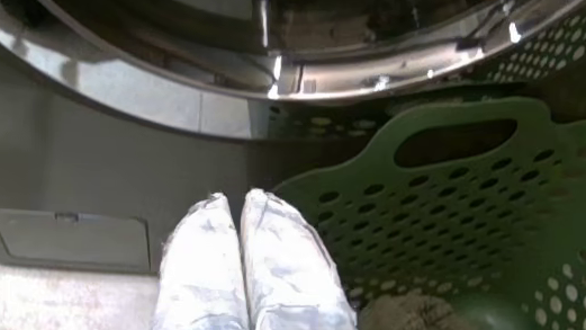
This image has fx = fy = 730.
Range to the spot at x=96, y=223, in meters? 0.738 m
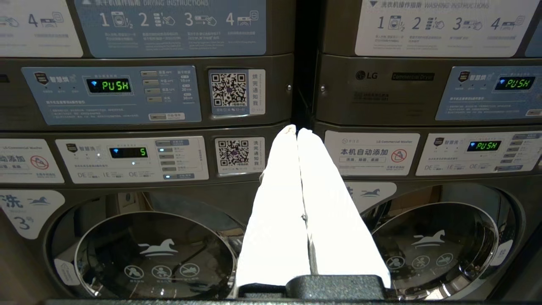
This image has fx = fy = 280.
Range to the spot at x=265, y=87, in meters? 0.516 m
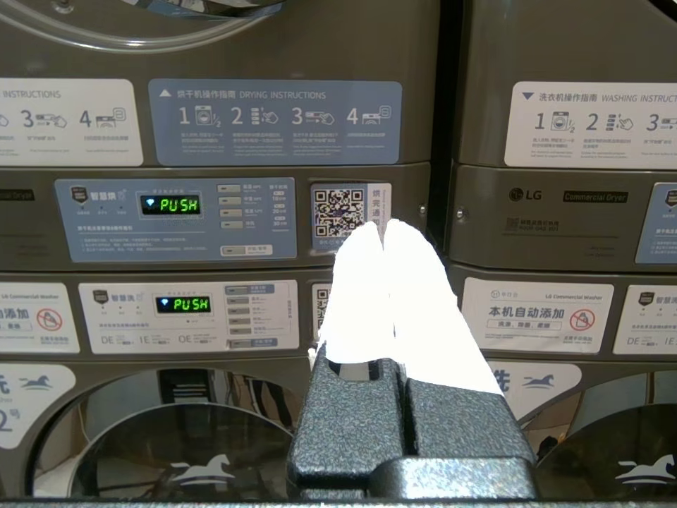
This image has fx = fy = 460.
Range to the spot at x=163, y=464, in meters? 0.730 m
